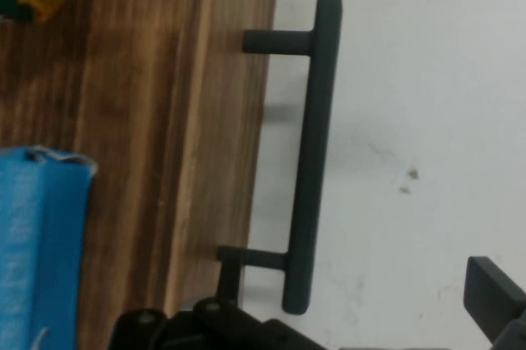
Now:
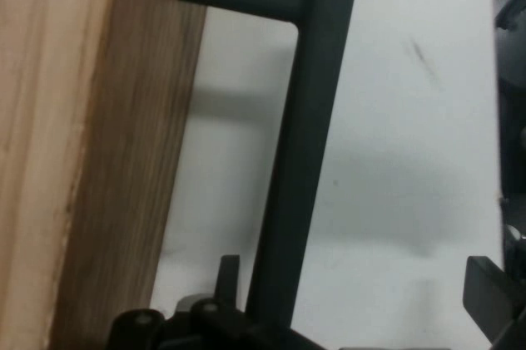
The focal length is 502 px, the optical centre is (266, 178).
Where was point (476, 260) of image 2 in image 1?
on the gripper
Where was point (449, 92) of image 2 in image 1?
out of view
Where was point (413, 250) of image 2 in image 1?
out of view
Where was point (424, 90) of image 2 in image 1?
out of view
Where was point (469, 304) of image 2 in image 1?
on the gripper
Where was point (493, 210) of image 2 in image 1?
out of view
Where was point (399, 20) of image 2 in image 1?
out of view
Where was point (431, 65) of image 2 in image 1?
out of view
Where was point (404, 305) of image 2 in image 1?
out of view
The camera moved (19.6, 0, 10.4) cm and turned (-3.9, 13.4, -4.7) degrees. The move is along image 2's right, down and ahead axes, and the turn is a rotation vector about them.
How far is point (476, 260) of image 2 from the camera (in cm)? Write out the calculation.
Match in image 1: it moves with the camera, so can't triangulate
Depth ~ 16.9 cm
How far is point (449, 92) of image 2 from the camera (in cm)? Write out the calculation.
Match in image 1: out of view, so can't triangulate
Depth ~ 23.7 cm
